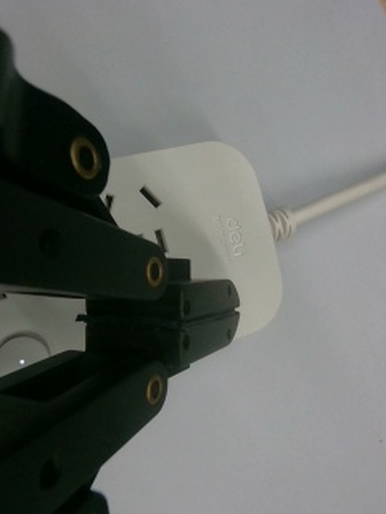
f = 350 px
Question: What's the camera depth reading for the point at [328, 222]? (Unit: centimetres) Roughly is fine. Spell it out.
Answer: Seventeen centimetres.

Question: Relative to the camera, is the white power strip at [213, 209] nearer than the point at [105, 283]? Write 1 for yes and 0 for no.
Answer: 0

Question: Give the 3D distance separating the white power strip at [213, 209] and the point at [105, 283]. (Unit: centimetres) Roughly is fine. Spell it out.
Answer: Six centimetres.

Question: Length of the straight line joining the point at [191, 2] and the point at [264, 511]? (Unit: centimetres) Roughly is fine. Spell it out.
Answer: Twenty-three centimetres.

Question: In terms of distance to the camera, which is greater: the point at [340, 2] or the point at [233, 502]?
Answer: The point at [340, 2].

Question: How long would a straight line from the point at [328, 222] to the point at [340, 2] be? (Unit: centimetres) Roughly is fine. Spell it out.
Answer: Eleven centimetres.

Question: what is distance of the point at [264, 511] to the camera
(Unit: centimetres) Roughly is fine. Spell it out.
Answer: Fifteen centimetres.

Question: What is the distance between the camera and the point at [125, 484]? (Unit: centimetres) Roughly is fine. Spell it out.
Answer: Thirteen centimetres.

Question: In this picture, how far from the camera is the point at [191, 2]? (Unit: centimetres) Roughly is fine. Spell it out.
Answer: Fifteen centimetres.

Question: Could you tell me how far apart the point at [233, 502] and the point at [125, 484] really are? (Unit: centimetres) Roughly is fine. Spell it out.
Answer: Five centimetres.

